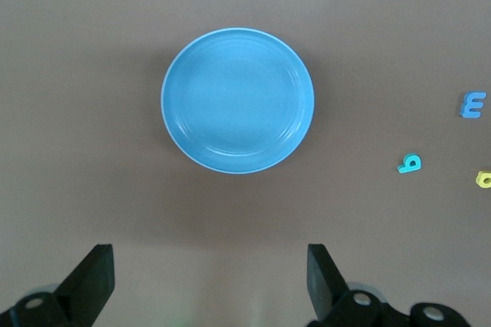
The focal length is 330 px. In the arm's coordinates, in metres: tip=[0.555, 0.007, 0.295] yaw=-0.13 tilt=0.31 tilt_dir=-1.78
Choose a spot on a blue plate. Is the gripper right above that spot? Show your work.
Blue plate: pixel (238, 93)
Going straight down, the gripper lands at: (228, 88)
Gap right in the image ≈ 0.013 m
Gap up in the image ≈ -0.007 m
Image right, in the arm's axes = (cos(yaw), sin(yaw)) = (cos(-0.13), sin(-0.13)) = (0.992, -0.130)
Image up, in the arm's axes = (-sin(yaw), cos(yaw)) = (0.130, 0.992)
Move = gap right × image right + gap up × image up = 0.013 × (0.992, -0.130) + (-0.007) × (0.130, 0.992) = (0.012, -0.009) m
Goal = tip + move = (0.555, 0.007) + (0.012, -0.009) = (0.567, -0.002) m
Length of the move = √(0.012² + (-0.009)²) = 0.015 m
Lined up (within 0.02 m)? 0.015 < 0.02, so yes
